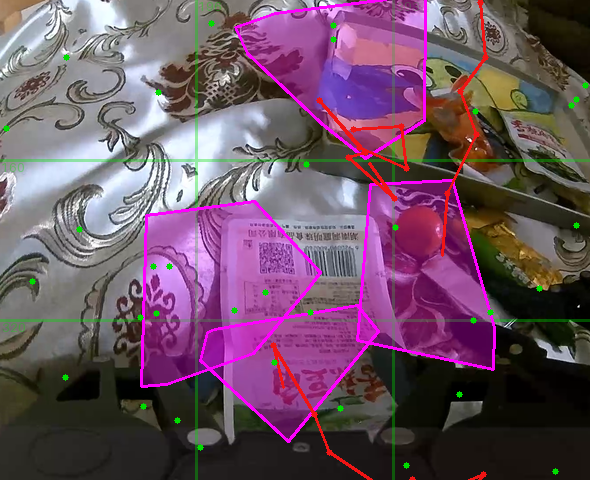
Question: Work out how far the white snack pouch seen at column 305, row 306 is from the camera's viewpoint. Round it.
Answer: 17 cm

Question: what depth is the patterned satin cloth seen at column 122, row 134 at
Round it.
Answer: 20 cm

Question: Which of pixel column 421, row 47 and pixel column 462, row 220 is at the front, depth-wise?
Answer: pixel column 462, row 220

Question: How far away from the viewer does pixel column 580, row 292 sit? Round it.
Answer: 13 cm

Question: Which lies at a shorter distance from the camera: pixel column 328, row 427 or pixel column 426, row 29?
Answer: pixel column 328, row 427

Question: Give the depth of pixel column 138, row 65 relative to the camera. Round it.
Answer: 28 cm

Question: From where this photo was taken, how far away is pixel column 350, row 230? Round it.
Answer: 20 cm

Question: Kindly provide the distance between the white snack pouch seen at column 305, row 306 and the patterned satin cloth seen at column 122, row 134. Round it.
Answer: 17 cm

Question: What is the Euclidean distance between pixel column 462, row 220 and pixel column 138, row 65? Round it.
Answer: 34 cm

